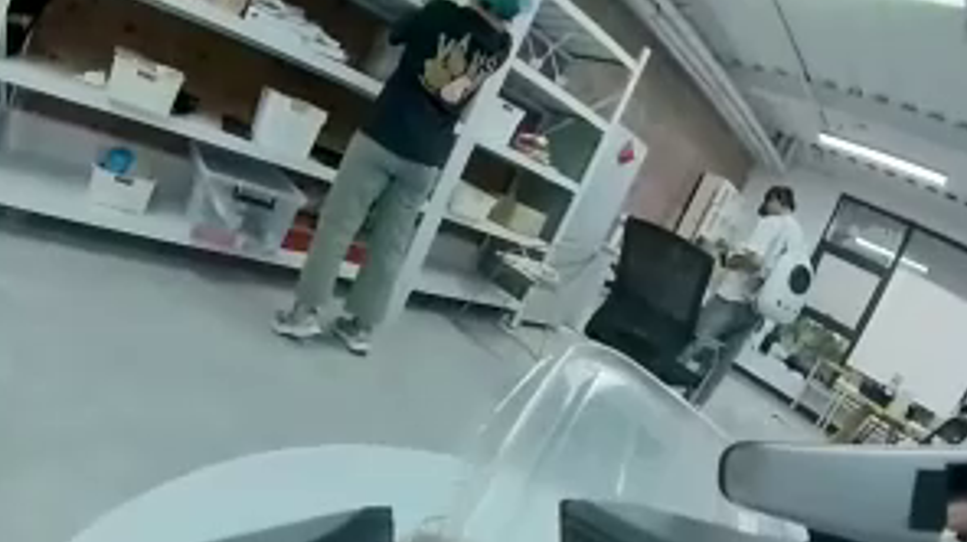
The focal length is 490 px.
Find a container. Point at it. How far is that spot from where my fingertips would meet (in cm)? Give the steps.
Where the fingertips would meet: at (498, 492), depth ~ 11.0 cm
Container: at (243, 204), depth ~ 184.0 cm
Ahead = object depth - fingertip depth = 184.0 - 11.0 = 173.0 cm
Right of the fingertips ~ -88.0 cm
Down from the fingertips ~ -29.5 cm
Straight-line distance = sqrt(ahead**2 + right**2 + down**2) = sqrt(173.0**2 + (-88.0)**2 + (-29.5)**2) = 196.3 cm
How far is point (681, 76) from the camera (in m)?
4.265
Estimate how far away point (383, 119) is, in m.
1.768
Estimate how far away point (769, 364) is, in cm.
542.7
